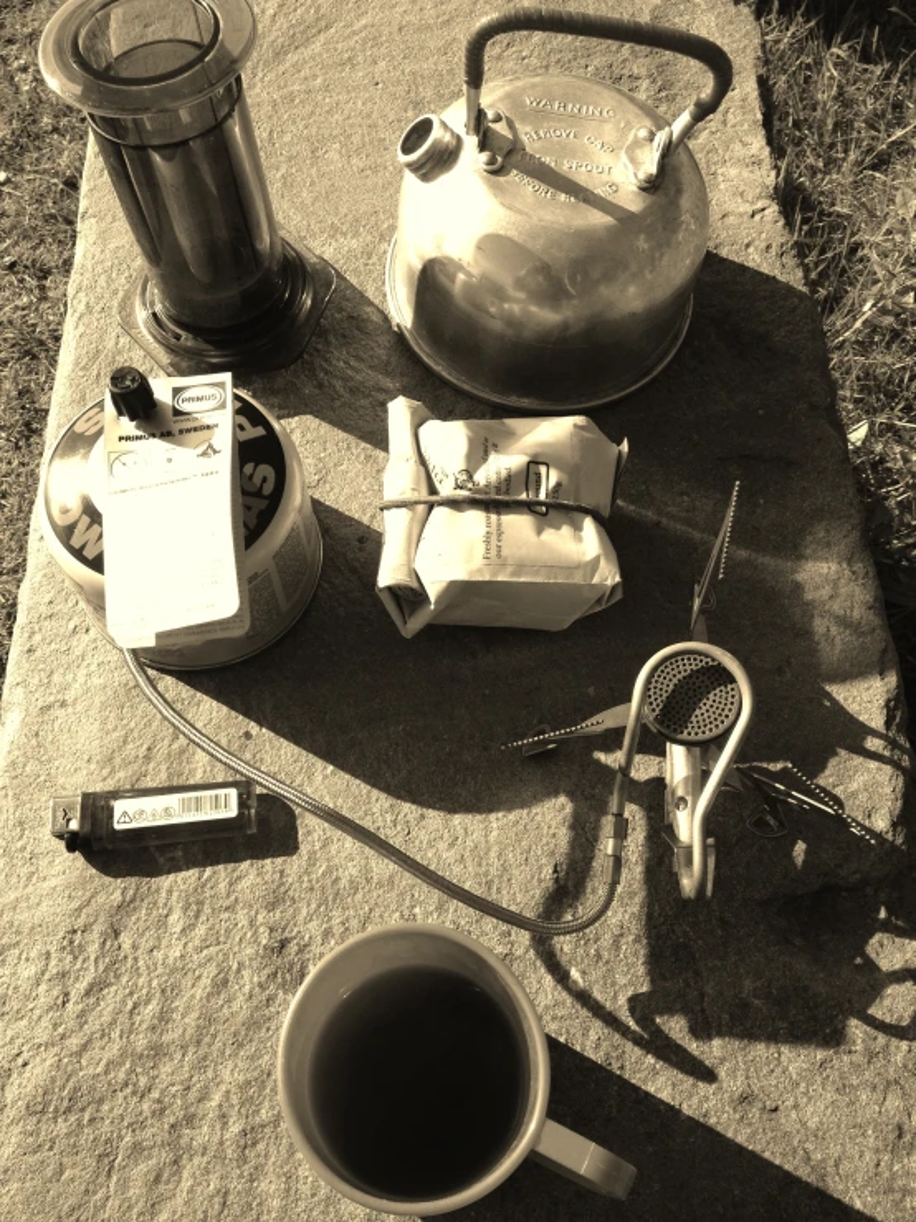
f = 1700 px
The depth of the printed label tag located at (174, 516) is 0.65 m.
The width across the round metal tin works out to 0.12 m.
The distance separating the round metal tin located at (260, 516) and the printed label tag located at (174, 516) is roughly 0.04 m.
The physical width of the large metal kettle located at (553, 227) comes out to 0.13 m.
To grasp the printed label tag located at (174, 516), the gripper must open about 0.05 m.
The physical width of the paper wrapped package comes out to 0.09 m.
